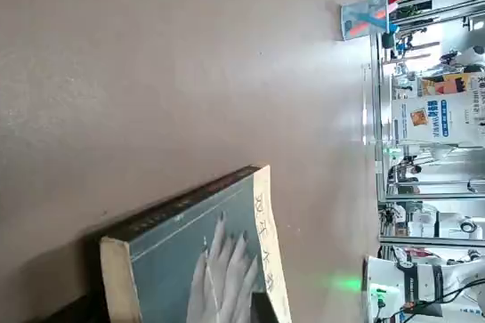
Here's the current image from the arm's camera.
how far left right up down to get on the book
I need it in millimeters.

right by 0 and up by 16

